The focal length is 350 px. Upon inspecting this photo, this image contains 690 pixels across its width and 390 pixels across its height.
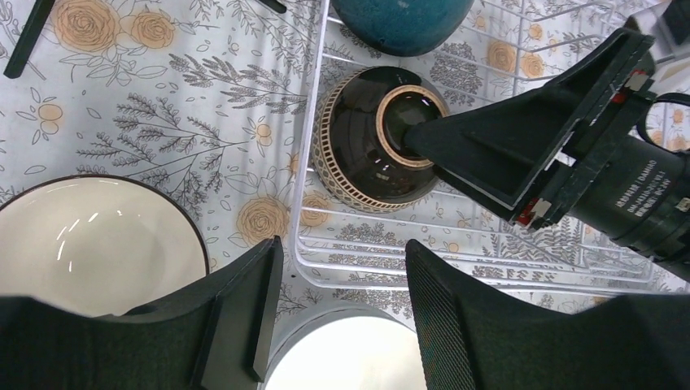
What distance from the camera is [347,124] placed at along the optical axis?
0.757 ft

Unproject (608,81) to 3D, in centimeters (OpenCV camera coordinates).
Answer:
(12.5, -5.6, 16.5)

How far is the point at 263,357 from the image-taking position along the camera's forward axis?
115mm

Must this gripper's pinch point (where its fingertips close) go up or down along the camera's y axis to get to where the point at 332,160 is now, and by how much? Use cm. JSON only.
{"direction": "up", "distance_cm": 4.4}

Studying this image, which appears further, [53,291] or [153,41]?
[153,41]

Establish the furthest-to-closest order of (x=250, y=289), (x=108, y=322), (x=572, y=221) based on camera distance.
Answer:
(x=572, y=221)
(x=250, y=289)
(x=108, y=322)

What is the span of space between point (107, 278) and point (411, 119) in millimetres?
233

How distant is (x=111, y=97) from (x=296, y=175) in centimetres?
14.0

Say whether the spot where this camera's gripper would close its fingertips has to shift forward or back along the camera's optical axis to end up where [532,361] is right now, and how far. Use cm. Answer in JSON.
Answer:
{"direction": "back", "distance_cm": 9.8}

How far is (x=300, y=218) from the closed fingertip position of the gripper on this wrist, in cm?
13.9

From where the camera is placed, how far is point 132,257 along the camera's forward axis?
9.57 inches

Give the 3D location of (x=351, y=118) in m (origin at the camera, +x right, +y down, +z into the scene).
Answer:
(0.003, -0.053, 0.230)

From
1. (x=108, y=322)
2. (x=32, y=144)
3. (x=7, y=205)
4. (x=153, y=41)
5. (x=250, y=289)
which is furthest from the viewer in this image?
(x=153, y=41)

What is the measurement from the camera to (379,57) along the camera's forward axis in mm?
309

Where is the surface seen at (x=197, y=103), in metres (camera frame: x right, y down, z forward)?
(-0.111, -0.071, 0.259)

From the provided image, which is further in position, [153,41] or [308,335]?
[153,41]

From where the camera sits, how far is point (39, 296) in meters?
0.22

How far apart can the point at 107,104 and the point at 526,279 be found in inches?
15.88

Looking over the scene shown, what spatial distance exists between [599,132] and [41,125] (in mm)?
337

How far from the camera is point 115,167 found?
0.24m

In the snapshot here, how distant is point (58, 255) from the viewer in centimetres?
22.9

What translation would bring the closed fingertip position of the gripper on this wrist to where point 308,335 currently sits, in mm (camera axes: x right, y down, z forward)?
(-19, 59, 49)

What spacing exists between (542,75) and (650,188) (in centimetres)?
23.9

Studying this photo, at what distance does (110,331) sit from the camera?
44 mm

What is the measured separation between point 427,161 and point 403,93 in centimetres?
4.7

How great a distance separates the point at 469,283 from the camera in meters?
0.09

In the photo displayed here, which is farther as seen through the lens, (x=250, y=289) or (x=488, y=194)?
(x=488, y=194)
